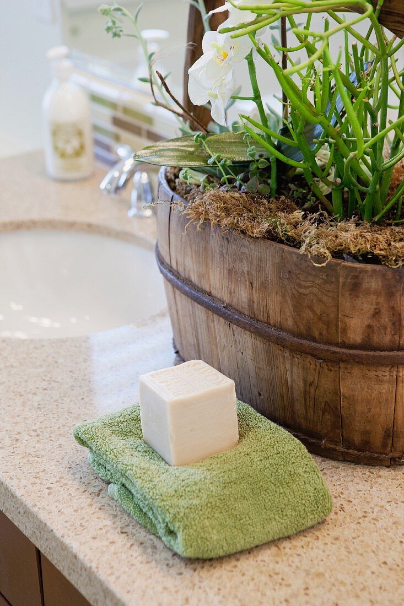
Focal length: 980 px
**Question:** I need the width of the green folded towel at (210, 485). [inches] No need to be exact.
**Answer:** 5 inches.

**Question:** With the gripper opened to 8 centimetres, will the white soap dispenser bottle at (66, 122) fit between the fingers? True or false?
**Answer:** True.

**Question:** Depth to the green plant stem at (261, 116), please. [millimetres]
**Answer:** 802 millimetres.

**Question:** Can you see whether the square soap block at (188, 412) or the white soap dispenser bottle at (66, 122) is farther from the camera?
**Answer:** The white soap dispenser bottle.

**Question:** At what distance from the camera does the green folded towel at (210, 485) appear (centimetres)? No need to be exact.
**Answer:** 74 centimetres.

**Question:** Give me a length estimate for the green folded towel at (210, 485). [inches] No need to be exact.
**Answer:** 7 inches.

